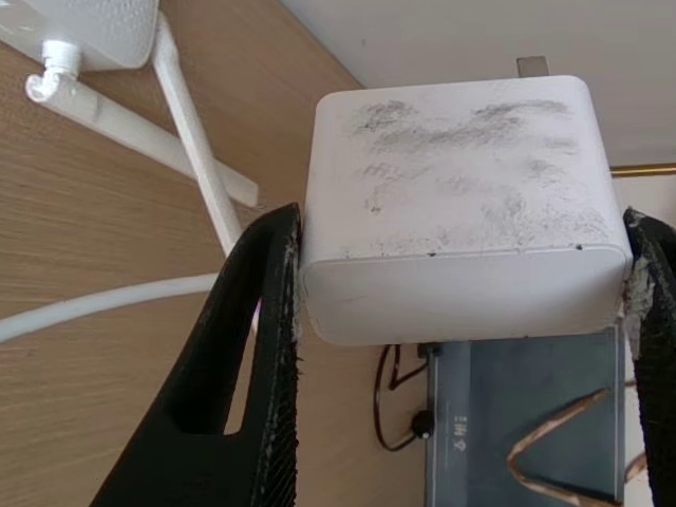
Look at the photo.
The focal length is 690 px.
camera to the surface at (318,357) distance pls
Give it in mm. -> The surface at (318,357) sits about 531 millimetres away.
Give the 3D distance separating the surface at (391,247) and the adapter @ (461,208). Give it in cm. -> Just about 1.5 centimetres.
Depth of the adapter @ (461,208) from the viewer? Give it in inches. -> I'd estimate 4.9 inches.
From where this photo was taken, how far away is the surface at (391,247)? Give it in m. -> The depth is 0.121 metres.
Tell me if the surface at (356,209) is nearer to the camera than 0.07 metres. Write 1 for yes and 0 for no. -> 0
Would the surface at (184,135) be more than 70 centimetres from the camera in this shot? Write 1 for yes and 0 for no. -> 0
